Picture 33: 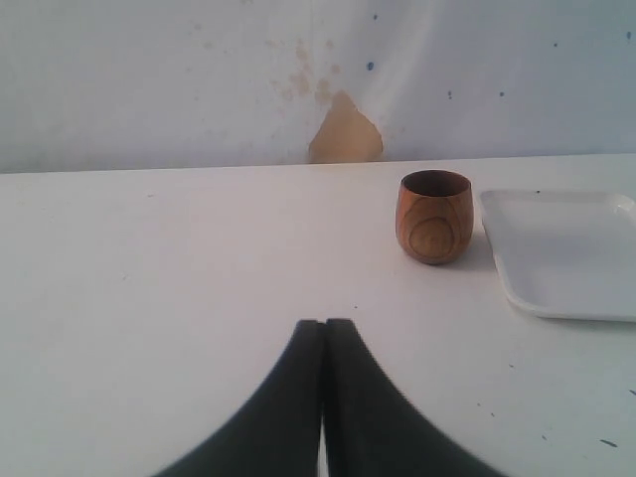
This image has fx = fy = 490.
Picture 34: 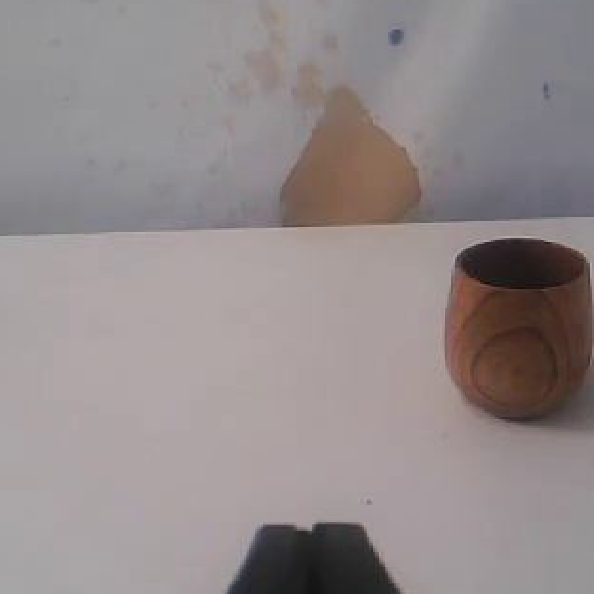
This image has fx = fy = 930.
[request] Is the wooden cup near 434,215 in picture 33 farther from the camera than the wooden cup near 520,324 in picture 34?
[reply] yep
